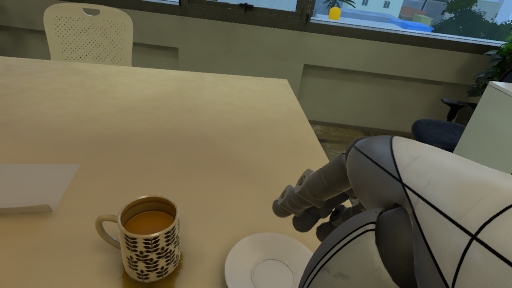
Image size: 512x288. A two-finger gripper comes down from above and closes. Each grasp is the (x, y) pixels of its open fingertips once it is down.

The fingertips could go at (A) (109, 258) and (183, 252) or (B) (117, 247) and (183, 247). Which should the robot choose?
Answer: B

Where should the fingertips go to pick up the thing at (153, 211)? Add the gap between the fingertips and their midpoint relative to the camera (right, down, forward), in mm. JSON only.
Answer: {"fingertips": [[117, 249], [183, 237]], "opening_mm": 90, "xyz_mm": [-151, 144, 447]}

